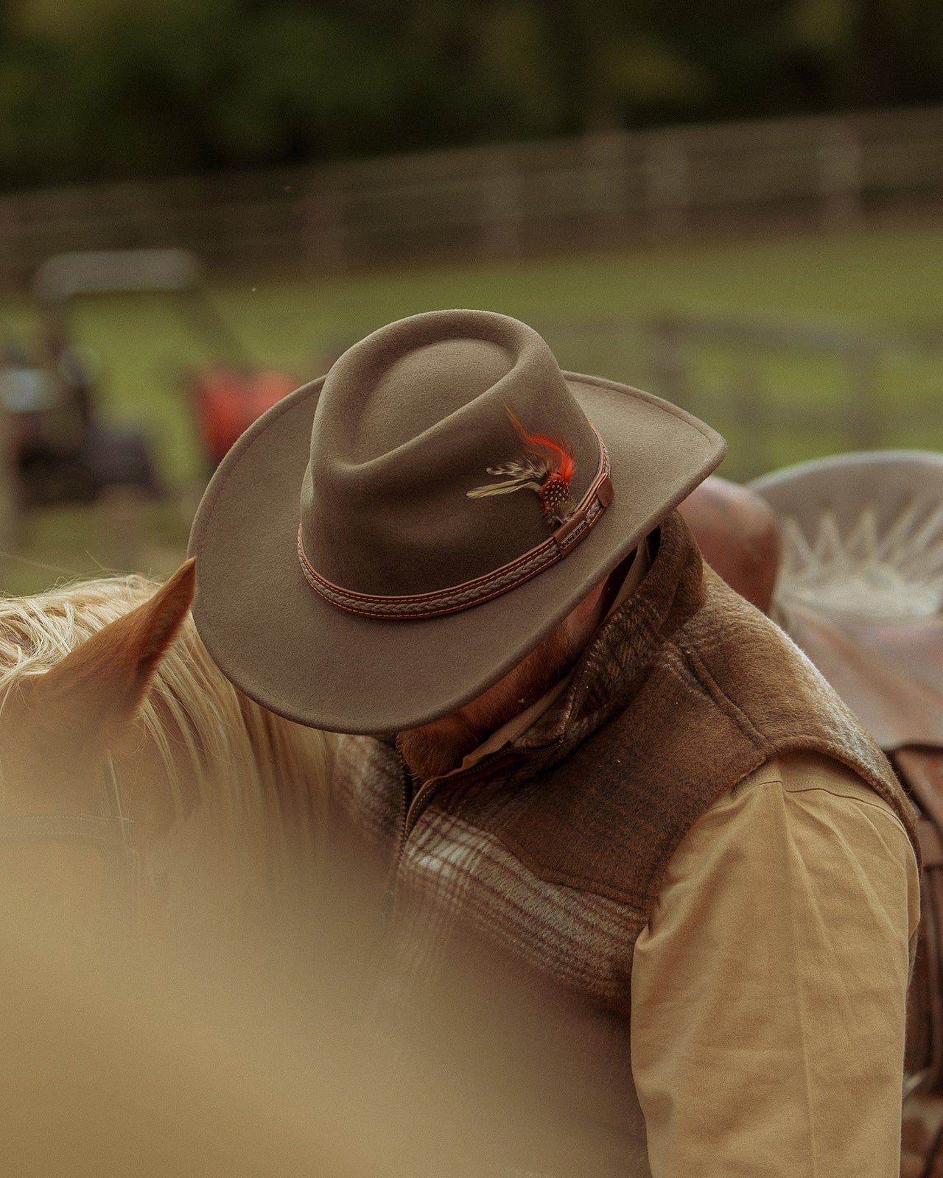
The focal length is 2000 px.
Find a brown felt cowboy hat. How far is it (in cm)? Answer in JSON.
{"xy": [427, 518], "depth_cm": 117.5}
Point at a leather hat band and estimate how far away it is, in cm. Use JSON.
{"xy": [477, 584], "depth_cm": 118.0}
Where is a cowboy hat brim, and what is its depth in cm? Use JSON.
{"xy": [421, 651], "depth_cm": 118.5}
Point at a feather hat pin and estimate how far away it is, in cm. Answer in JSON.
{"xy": [536, 474], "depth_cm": 117.5}
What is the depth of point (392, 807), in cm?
136.2
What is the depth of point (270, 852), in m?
1.399
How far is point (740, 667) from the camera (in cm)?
122.3
